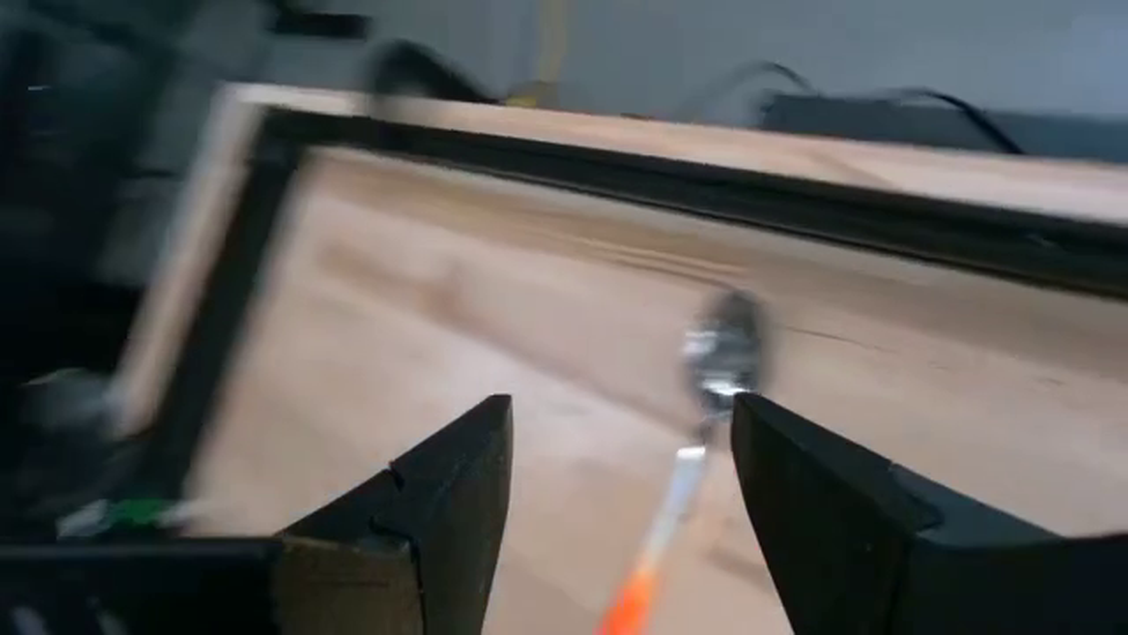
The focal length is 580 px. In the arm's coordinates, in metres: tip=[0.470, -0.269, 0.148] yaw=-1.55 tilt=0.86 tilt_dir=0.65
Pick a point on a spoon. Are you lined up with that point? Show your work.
Spoon: pixel (707, 410)
Going straight down, the gripper lands at: (814, 458)
Gap right in the picture ~ -0.042 m
Gap up in the picture ~ 0.022 m
Picture right, in the arm's axes = (cos(yaw), sin(yaw)) = (cos(-1.55), sin(-1.55)) = (0.021, -1.000)
Picture up, in the arm's axes = (-sin(yaw), cos(yaw)) = (1.000, 0.021)
Move = gap right * picture right + gap up * picture up = -0.042 * (0.021, -1.000) + 0.022 * (1.000, 0.021) = (0.021, 0.042) m
New position = tip + move = (0.470, -0.269) + (0.021, 0.042) = (0.491, -0.227) m
Length of the move = sqrt(0.021**2 + 0.042**2) = 0.047 m
Lined up (within 0.02 m)? 0.047 >= 0.02, so no
